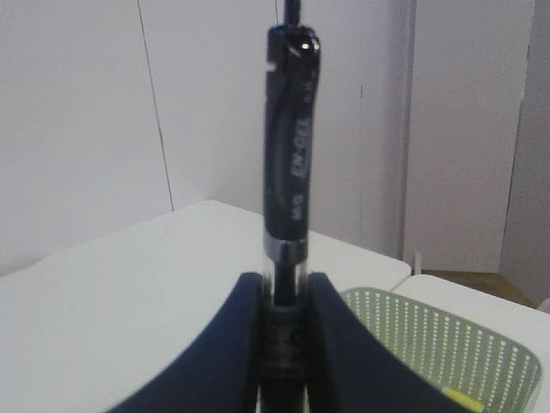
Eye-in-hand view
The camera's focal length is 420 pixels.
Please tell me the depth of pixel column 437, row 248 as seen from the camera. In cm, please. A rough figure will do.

181 cm

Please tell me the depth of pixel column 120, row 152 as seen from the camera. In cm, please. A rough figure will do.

89 cm

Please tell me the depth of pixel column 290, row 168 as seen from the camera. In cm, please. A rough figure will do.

9 cm

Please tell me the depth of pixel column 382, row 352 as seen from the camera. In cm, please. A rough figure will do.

8 cm

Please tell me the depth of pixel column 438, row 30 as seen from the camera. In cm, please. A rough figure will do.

155 cm

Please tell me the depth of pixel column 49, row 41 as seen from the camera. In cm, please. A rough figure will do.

76 cm

